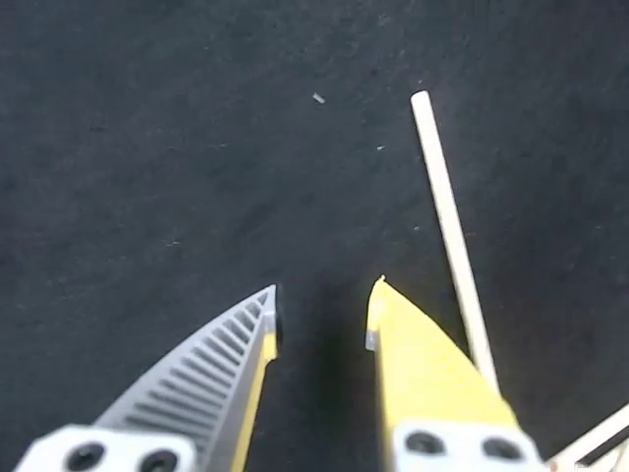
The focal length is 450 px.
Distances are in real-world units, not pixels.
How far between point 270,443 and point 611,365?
139 mm

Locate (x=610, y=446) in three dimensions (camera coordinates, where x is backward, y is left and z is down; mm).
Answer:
(-180, -125, 88)

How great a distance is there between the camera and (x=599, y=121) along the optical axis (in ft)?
0.56

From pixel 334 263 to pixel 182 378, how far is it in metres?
0.08

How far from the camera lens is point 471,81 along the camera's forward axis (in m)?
0.16

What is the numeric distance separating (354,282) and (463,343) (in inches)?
1.94

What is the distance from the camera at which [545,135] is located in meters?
0.17

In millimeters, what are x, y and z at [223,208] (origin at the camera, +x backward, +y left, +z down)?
(-156, 28, -7)

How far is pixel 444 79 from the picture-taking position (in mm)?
163

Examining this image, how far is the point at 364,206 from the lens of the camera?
162 millimetres

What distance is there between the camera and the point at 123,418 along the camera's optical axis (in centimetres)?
8.2

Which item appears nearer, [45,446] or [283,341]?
[45,446]

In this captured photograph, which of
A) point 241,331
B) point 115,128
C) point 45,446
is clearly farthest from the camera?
point 115,128

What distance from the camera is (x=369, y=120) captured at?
0.16 meters

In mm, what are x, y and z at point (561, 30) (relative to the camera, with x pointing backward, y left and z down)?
(-167, -96, -74)

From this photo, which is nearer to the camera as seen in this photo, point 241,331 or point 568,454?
point 241,331

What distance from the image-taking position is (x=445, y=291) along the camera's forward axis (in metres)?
0.17

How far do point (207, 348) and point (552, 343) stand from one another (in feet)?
0.46

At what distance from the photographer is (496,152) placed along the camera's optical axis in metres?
0.17

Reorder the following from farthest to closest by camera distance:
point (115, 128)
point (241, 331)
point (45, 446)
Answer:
point (115, 128) → point (241, 331) → point (45, 446)

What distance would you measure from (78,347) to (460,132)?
6.11 inches
